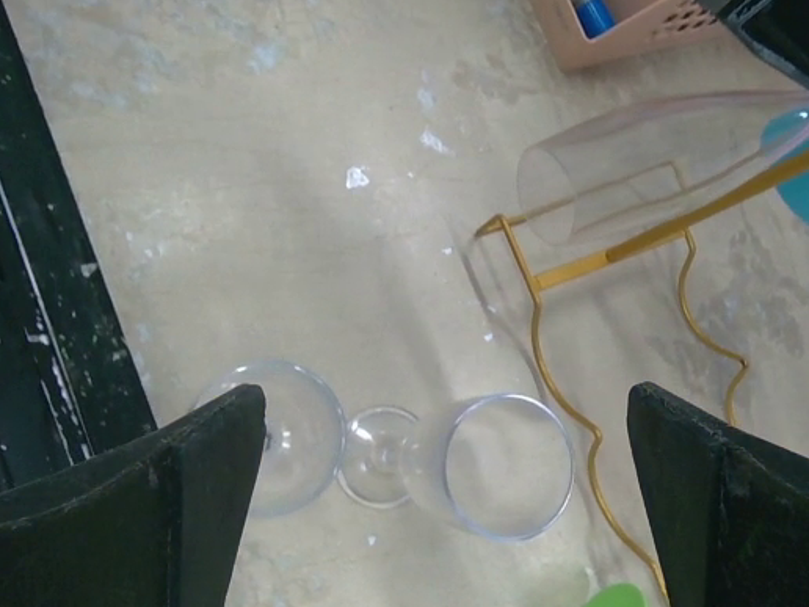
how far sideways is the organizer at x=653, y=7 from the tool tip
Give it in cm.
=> 16 centimetres to the right to line up with the organizer at x=653, y=7.
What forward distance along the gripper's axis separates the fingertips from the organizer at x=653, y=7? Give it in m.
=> Looks like 0.41 metres.
